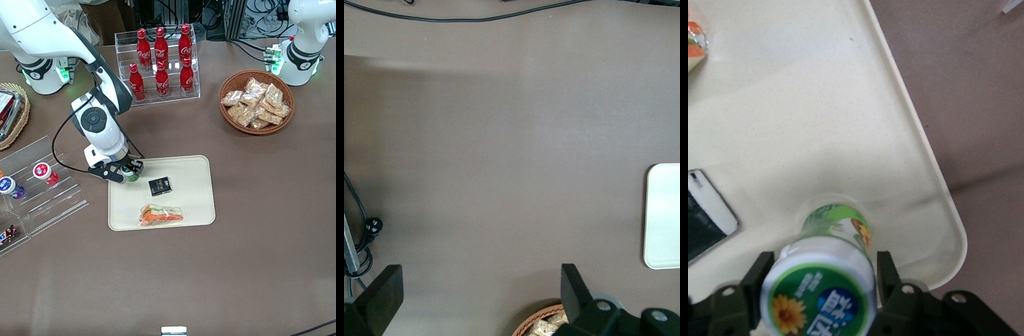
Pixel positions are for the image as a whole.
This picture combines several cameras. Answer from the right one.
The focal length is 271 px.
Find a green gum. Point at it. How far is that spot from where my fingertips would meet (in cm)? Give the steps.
Where the fingertips would meet: pixel (827, 261), depth ≈ 15.5 cm
Green gum: pixel (827, 270), depth ≈ 11.8 cm
Ahead = object depth - fingertip depth = 11.8 - 15.5 = -3.7 cm
Right of the fingertips ≈ 0.2 cm
Down from the fingertips ≈ -0.8 cm
Total distance = √(ahead² + right² + down²) = √((-3.7)² + 0.2² + (-0.8)²) = 3.8 cm
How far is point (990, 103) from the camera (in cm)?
18.2
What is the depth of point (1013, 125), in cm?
18.3
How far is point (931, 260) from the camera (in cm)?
19.9
